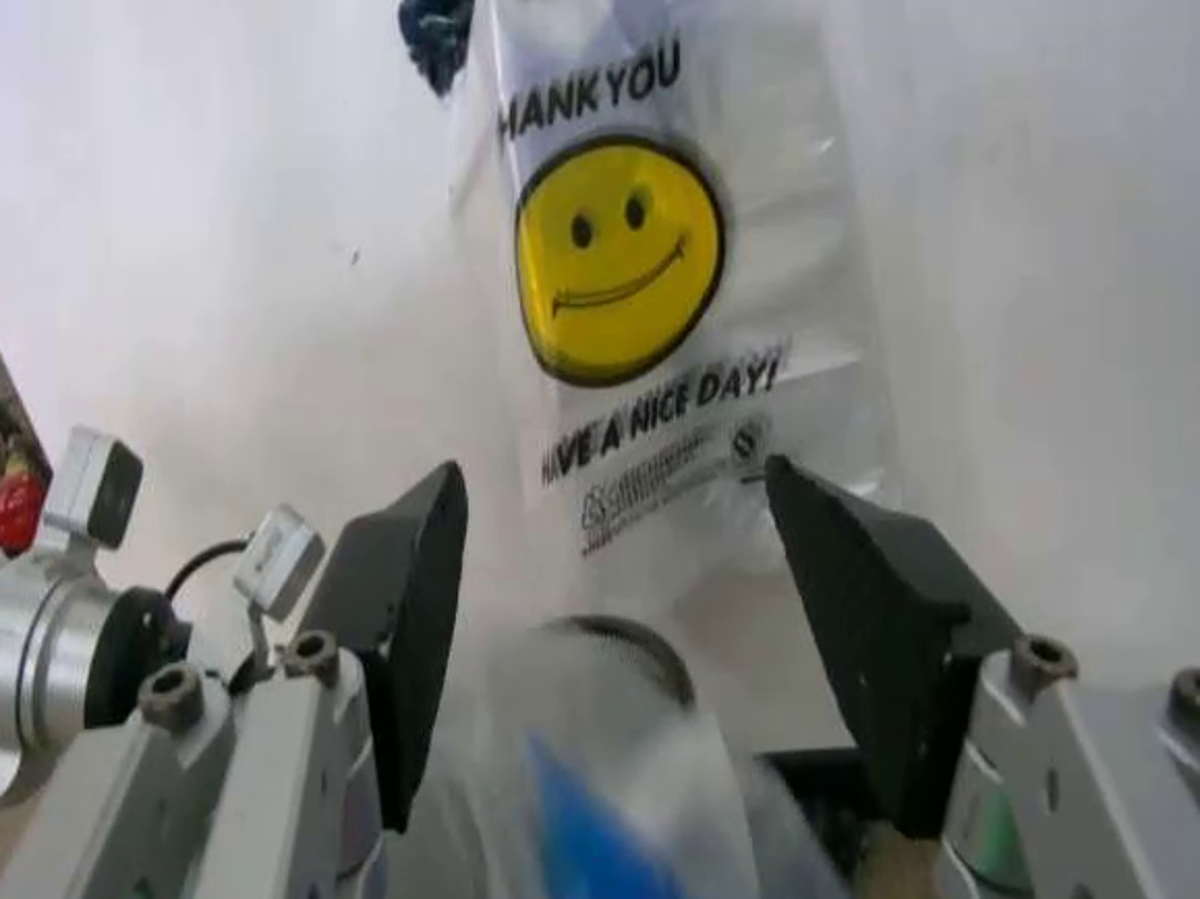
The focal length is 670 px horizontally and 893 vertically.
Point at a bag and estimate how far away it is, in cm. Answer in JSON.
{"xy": [651, 191], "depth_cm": 43.8}
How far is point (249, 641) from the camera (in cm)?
33.9
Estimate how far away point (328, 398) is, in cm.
62.9
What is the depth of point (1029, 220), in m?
0.39
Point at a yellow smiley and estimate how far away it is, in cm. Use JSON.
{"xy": [620, 228], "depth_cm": 43.4}
